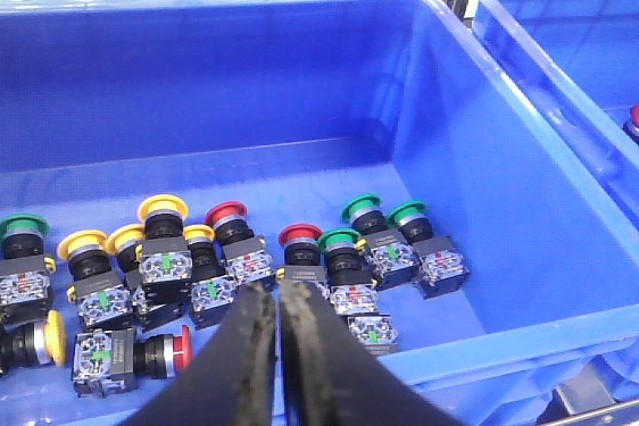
[request] left or right to line up w/ the blue bin located at (293, 99)?
[reply] Right
[request] Would the blue bin located at (293, 99) remain out ahead of the end effector after it moves 100 cm forward? (Y/N)
[reply] N
